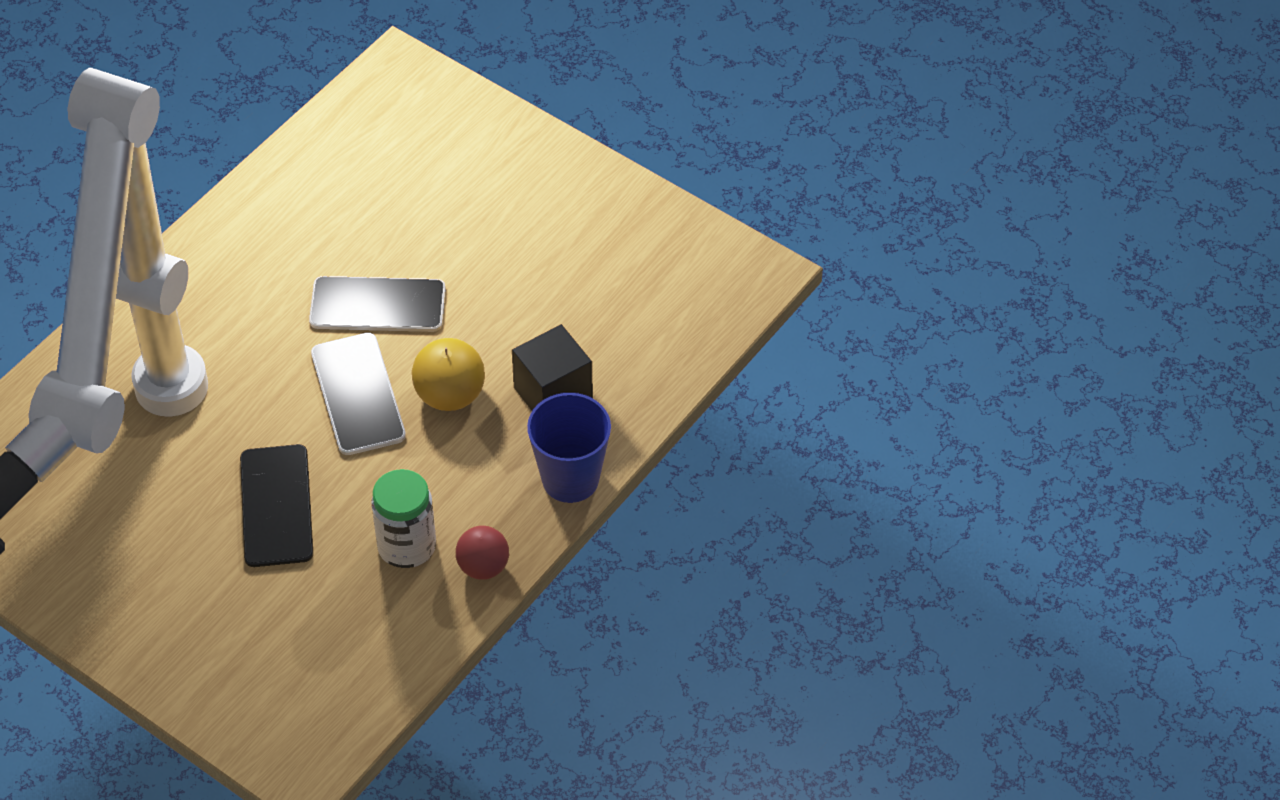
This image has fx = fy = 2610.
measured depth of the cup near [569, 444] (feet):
9.3
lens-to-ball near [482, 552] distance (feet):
8.9
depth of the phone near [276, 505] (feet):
9.2
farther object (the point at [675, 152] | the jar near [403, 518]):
point at [675, 152]
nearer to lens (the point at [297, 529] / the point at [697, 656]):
point at [297, 529]
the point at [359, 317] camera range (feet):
9.7
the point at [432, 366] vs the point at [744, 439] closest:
point at [432, 366]
